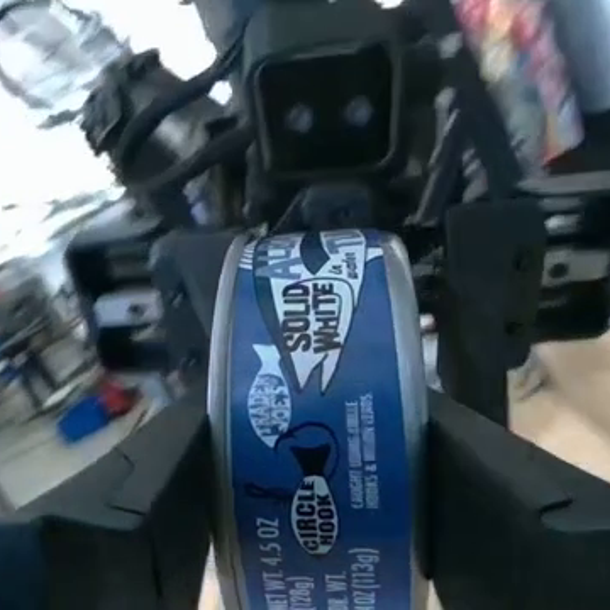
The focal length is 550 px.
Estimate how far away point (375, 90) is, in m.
0.167
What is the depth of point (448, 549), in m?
0.080
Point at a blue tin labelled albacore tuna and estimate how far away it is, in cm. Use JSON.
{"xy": [317, 371], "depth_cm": 8.5}
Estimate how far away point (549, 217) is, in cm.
17.4
